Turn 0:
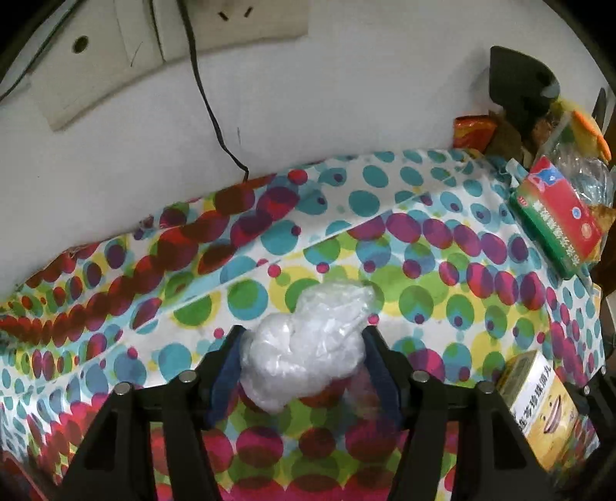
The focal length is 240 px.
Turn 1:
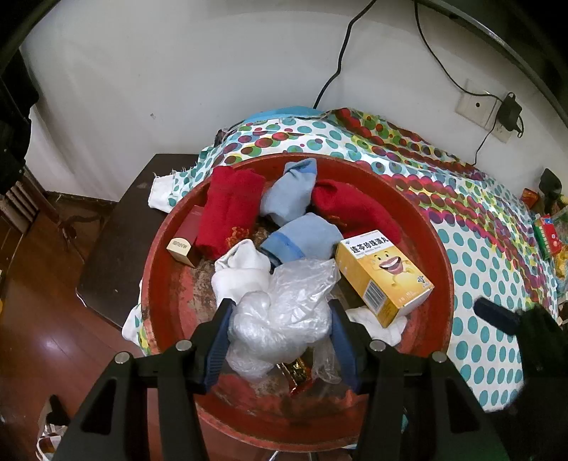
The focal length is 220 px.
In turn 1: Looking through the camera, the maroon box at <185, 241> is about 208 mm away.
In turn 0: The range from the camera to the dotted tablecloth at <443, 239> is 154 mm.
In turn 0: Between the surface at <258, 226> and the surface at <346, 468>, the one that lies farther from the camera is the surface at <258, 226>.
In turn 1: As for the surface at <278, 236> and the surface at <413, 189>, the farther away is the surface at <413, 189>.
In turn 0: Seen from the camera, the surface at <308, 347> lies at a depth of 87 mm.
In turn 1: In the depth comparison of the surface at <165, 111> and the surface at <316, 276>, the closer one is the surface at <316, 276>.
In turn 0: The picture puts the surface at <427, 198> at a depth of 174 mm.
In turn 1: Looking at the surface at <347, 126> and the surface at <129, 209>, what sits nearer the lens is the surface at <347, 126>.
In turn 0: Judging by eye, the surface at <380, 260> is 145 mm from the camera.
